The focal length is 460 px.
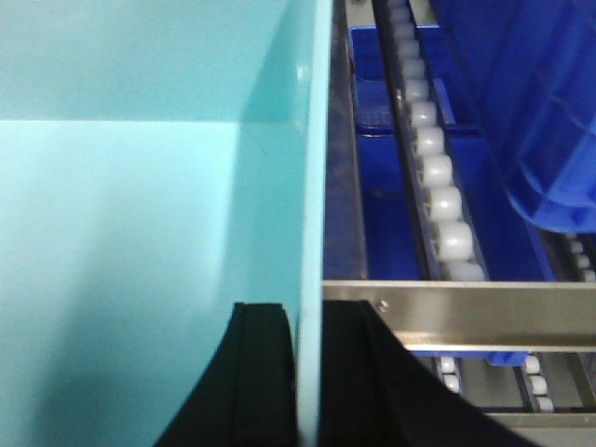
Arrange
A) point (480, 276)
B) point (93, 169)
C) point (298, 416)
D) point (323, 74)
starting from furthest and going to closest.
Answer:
point (480, 276)
point (93, 169)
point (323, 74)
point (298, 416)

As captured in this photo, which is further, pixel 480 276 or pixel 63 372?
pixel 480 276

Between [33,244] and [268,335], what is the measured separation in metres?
0.16

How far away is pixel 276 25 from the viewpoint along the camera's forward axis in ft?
0.68

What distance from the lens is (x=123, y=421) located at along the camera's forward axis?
18.2 cm

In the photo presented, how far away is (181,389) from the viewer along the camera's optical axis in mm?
189

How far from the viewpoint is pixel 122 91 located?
231mm

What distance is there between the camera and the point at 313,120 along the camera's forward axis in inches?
4.87

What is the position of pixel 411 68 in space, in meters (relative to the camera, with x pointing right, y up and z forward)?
(0.117, 0.145, 0.478)

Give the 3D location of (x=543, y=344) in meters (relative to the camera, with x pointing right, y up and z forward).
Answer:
(0.179, -0.099, 0.339)

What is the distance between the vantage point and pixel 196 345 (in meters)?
0.19

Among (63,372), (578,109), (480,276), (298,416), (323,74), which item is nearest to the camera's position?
(298,416)

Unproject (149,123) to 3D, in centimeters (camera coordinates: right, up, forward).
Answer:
(-7.6, 4.4, 23.7)

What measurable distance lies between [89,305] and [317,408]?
0.15 meters

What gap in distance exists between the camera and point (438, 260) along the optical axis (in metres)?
0.33

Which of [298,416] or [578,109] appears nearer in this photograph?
[298,416]

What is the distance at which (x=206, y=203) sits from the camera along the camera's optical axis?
0.21 meters

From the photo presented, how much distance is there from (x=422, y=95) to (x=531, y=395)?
0.68m

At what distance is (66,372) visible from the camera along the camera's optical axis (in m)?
0.19

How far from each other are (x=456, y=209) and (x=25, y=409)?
299mm

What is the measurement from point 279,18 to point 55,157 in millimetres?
127

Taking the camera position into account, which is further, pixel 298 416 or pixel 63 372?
pixel 63 372

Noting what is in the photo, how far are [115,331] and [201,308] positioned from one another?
0.121 ft
